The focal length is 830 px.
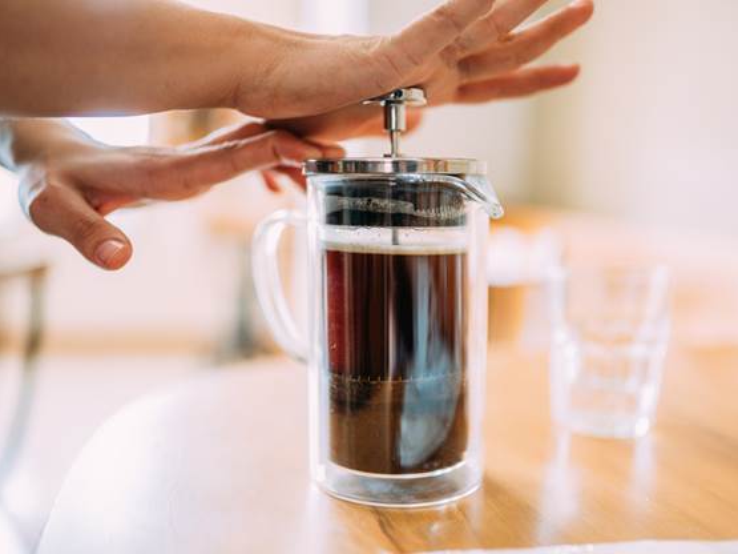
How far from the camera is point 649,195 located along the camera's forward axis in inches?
92.6

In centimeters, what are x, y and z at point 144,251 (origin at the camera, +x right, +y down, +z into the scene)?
(-98, -11, 362)

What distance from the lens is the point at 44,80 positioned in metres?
0.51

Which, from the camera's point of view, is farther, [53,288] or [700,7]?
[53,288]

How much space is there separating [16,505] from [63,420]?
1489mm

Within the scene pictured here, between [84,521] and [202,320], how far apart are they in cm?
325

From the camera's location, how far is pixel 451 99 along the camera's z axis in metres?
0.79

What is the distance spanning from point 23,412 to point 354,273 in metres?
0.99

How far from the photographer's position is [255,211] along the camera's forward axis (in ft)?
10.8

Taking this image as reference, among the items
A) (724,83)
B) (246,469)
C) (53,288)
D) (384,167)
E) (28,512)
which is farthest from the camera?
(53,288)

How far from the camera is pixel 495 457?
0.66 m

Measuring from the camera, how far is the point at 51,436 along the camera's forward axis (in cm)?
249

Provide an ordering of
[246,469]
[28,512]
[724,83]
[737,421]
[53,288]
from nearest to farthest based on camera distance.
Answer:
1. [246,469]
2. [737,421]
3. [28,512]
4. [724,83]
5. [53,288]

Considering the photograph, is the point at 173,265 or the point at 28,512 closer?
the point at 28,512

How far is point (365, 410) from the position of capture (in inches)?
22.3

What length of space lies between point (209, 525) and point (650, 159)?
6.85 ft

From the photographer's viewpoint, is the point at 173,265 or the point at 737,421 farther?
the point at 173,265

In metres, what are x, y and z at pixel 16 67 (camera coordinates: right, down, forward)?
(-0.21, -0.13, 0.50)

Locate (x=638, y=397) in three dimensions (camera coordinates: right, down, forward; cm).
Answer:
(25, 11, 78)

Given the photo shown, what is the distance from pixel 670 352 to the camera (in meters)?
1.06

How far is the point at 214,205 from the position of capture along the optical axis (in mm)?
3575

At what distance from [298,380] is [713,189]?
1.47 m

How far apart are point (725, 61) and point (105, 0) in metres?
1.75
